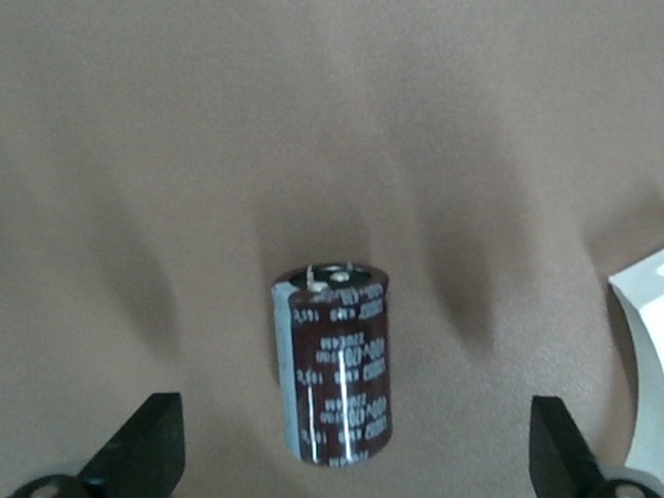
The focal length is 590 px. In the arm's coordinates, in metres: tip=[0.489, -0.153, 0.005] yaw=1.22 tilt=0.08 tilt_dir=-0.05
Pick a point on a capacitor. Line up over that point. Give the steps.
Capacitor: at (335, 362)
Where the gripper would land: (356, 427)
Offset right in the image ≈ -0.004 m
Offset up in the image ≈ 0.026 m
Image right, in the arm's axes = (cos(yaw), sin(yaw)) = (cos(1.22), sin(1.22)) = (0.344, 0.939)
Image up, in the arm's axes = (-sin(yaw), cos(yaw)) = (-0.939, 0.344)
Move = offset right * image right + offset up * image up = -0.004 * (0.344, 0.939) + 0.026 * (-0.939, 0.344) = (-0.026, 0.005) m
Goal = tip + move = (0.489, -0.153) + (-0.026, 0.005) = (0.463, -0.148) m
Length of the move = sqrt((-0.026)^2 + 0.005^2) = 0.026 m
Lined up already (within 0.02 m)? 0.026 >= 0.02, so no
